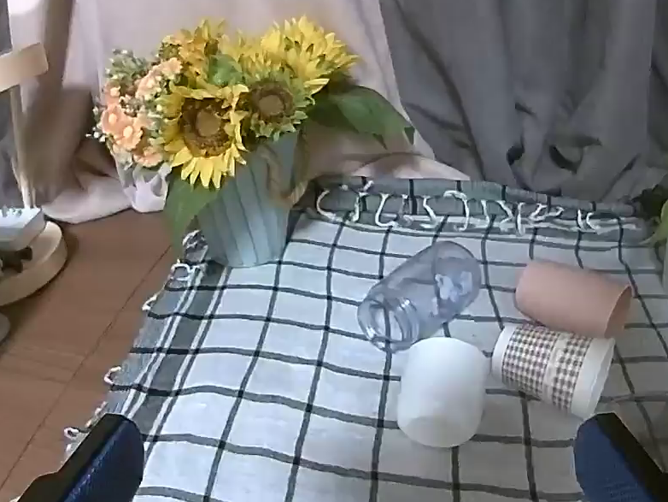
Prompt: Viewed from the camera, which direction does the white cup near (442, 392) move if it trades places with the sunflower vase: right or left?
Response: left

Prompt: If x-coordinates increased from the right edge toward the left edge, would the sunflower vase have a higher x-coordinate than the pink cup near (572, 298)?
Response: yes

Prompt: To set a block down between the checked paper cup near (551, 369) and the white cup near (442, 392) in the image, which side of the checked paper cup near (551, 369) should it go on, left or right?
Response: left

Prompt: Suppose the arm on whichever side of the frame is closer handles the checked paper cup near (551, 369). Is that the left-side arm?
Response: no

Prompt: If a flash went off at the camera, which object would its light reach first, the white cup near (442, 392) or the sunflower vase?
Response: the white cup

